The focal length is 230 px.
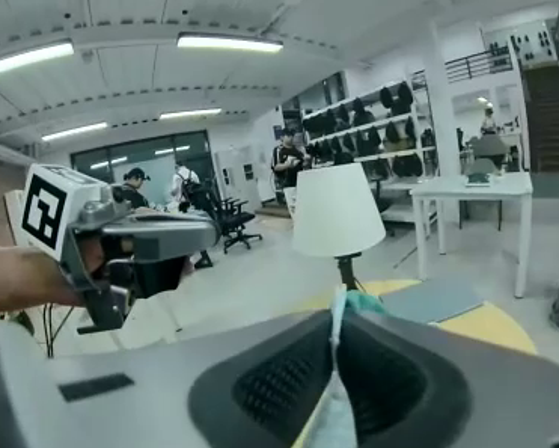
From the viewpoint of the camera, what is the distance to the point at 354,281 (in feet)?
1.82

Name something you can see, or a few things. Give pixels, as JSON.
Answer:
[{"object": "pouch", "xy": [323, 423]}]

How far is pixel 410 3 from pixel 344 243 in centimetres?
333.4

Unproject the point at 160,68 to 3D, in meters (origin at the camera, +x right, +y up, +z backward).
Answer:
(-1.836, 2.138, -2.786)

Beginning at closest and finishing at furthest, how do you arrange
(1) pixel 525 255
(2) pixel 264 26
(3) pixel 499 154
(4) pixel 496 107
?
(1) pixel 525 255, (3) pixel 499 154, (2) pixel 264 26, (4) pixel 496 107

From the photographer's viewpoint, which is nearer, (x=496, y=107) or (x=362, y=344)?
(x=362, y=344)

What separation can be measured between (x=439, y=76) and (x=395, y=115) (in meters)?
0.79

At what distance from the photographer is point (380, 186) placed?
2675 millimetres

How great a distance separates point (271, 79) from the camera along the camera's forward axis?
3.98 m

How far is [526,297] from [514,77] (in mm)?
4198

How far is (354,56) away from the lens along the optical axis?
282.3cm

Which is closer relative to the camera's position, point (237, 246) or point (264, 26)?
point (264, 26)

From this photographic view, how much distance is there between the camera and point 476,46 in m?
2.47

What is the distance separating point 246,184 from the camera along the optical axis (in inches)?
210.30

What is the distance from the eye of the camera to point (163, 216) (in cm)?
24.7

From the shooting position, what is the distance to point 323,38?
2.67 meters

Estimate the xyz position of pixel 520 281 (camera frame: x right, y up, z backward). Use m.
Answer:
(1.516, -0.443, -0.951)

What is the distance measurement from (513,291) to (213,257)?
138.18 inches
